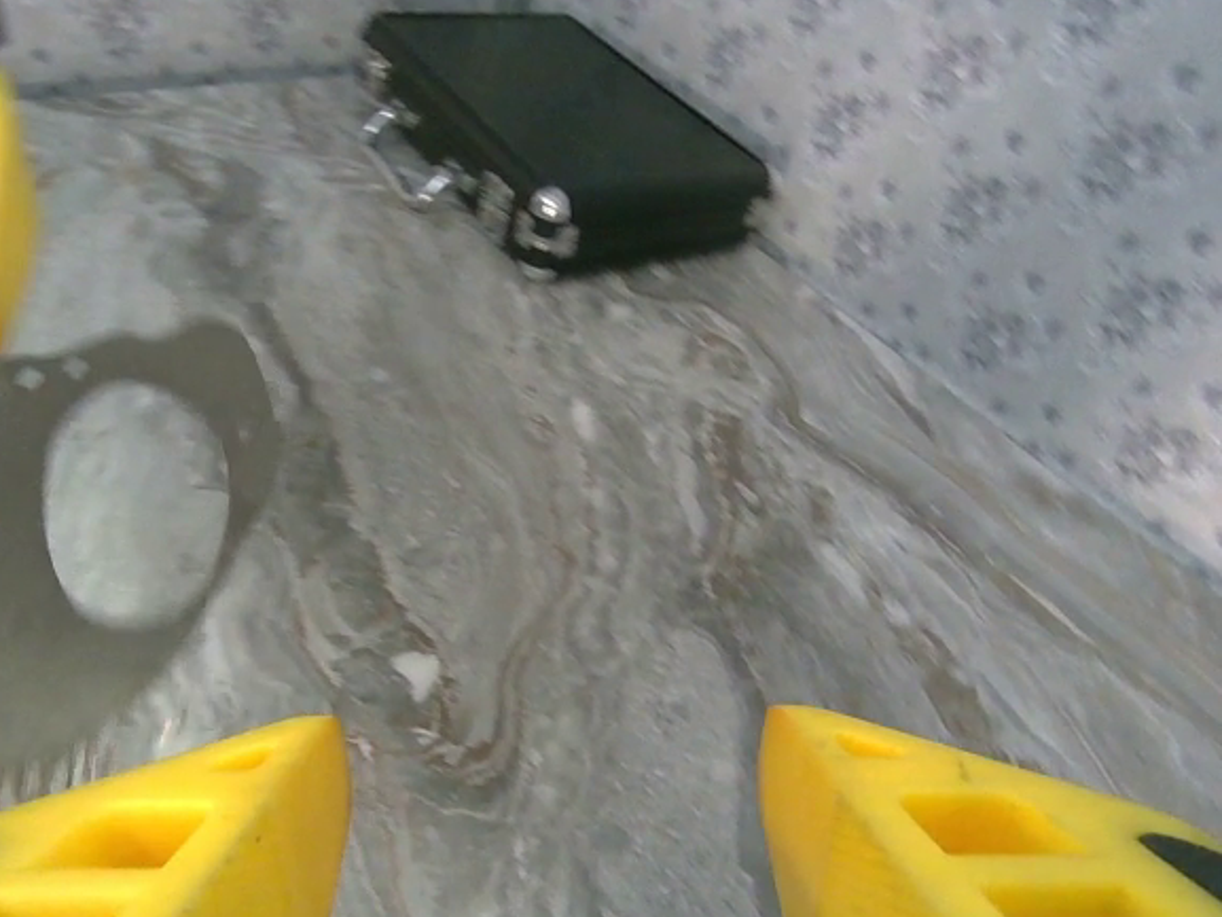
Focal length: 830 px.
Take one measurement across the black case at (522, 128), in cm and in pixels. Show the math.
True span ≈ 32.5 cm
Opposite edges: (365, 43), (736, 243)
Span in pixels = √((736 − 365)² + (243 − 43)²) = 421 px
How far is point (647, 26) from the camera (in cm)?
69.8
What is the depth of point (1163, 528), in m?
0.494
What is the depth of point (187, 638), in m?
0.321
